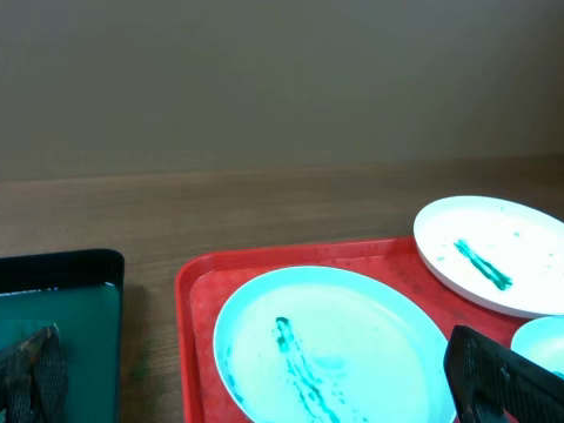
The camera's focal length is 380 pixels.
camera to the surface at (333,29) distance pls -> 57.7 centimeters.
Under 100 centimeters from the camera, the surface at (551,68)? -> Yes.
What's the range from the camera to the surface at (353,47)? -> 60.2 centimeters.
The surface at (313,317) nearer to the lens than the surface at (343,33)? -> Yes.
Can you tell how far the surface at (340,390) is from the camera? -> 28.0 centimeters.
